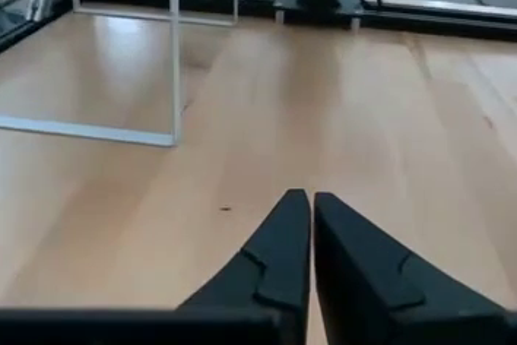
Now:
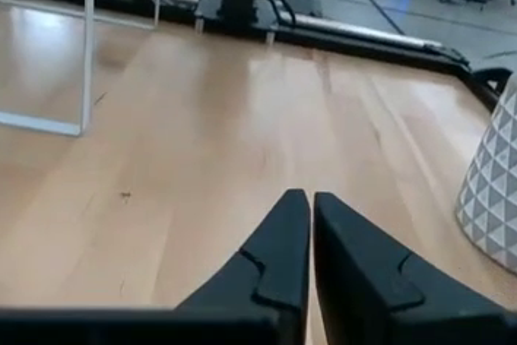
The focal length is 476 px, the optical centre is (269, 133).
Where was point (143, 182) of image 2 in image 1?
[243, 192]
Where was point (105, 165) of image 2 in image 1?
[202, 177]
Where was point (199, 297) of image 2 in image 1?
on the gripper
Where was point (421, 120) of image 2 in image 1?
out of view
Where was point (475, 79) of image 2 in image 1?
out of view
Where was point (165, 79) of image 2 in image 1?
[252, 78]
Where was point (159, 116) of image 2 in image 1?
[251, 118]
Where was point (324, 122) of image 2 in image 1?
[428, 112]
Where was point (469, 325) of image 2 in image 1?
on the gripper
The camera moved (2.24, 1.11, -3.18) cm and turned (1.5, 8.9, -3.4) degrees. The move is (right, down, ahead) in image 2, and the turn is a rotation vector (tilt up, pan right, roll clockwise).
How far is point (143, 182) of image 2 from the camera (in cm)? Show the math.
Same point in image 1: (243, 192)
Lens distortion: small
Without the rotation = (243, 192) rotated by (-1.5, -8.9, 3.4) degrees = (163, 202)
Disparity in x = 163 − 143 = 20 px
Pixels from centre = 163 − 269 = -106 px
Depth = (focal length × move right − pixels from centre × move ahead) ÷ disparity = (476 × 2.24 − (-106) × (-3.18)) ÷ 20 = (1066.24 − 337.08) ÷ 20 = 729.16 ÷ 20 = 36.5 cm
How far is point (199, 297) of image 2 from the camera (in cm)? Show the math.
Same point in image 1: it moves with the camera, so can't triangulate
Estimated depth ≈ 6.2 cm
